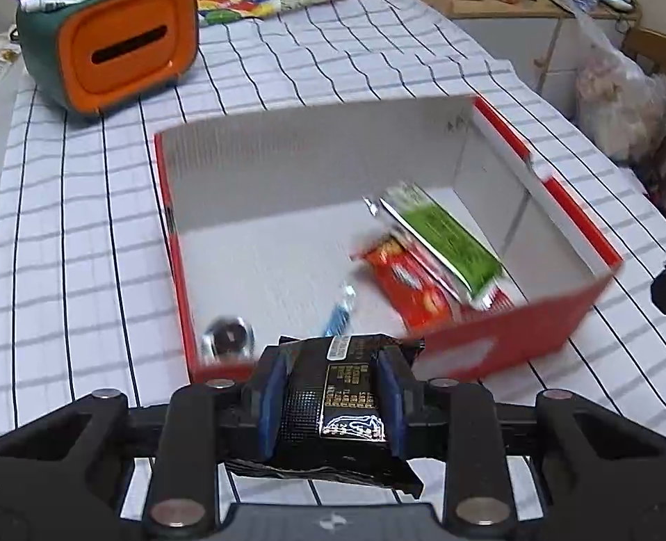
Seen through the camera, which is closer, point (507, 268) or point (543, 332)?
point (543, 332)

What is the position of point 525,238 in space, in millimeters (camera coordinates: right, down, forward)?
(161, -25, 415)

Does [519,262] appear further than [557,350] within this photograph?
Yes

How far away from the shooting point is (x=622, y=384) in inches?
14.79

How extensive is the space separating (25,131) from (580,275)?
59.1 centimetres

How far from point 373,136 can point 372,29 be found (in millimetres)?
413

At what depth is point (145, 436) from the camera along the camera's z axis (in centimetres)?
9.4

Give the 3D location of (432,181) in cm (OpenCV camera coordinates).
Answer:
(9.8, -8.7, 50.0)

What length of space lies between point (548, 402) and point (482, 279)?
294 millimetres

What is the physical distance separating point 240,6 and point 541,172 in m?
0.535

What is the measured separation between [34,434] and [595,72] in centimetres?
113.7

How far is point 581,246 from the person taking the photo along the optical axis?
34.6 cm

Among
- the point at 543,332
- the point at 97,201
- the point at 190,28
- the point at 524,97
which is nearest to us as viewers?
the point at 543,332

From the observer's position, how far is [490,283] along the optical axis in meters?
0.382

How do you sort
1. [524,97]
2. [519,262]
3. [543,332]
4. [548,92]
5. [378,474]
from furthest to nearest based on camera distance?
[548,92] > [524,97] > [519,262] > [543,332] > [378,474]

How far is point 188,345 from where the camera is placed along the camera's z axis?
250 mm

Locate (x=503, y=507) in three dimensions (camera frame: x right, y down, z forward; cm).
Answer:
(2.3, 3.2, 6.2)

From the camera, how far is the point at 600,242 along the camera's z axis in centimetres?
32.8

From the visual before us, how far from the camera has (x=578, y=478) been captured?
0.066 meters

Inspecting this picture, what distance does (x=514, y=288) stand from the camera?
43.5 cm

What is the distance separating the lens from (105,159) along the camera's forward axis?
50.6 cm

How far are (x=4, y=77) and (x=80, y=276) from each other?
441 mm

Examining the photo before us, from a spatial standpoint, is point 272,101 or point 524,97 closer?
point 272,101
